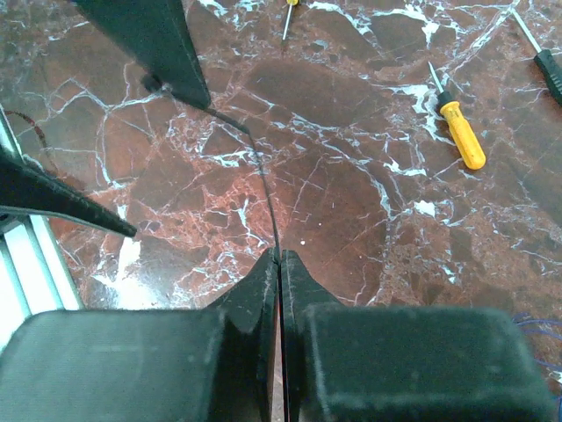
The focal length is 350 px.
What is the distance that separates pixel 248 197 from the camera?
34.8 centimetres

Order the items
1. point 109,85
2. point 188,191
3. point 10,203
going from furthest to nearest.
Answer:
1. point 109,85
2. point 188,191
3. point 10,203

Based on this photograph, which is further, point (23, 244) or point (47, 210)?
point (23, 244)

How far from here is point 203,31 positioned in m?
0.433

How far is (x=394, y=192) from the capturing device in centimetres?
33.8

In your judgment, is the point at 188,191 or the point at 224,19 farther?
the point at 224,19

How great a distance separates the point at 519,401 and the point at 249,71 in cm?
42.2

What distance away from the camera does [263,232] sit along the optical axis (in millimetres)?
334

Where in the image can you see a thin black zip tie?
(266, 188)

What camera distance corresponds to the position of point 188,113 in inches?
15.36

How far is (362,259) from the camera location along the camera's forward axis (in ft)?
1.042

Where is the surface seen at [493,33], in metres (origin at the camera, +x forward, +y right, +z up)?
(0.396, 0.244, 0.209)

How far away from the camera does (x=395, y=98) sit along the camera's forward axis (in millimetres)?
376

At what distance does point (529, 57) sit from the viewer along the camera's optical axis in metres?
0.381

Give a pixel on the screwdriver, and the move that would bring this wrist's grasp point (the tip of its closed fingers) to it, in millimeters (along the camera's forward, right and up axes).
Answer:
[463,135], offset (188, 183, 95)

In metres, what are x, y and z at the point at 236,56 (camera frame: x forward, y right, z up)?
(0.414, -0.056, 0.189)

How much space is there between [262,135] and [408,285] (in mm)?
210

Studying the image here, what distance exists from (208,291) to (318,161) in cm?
16.8

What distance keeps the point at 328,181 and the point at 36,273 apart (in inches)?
11.96
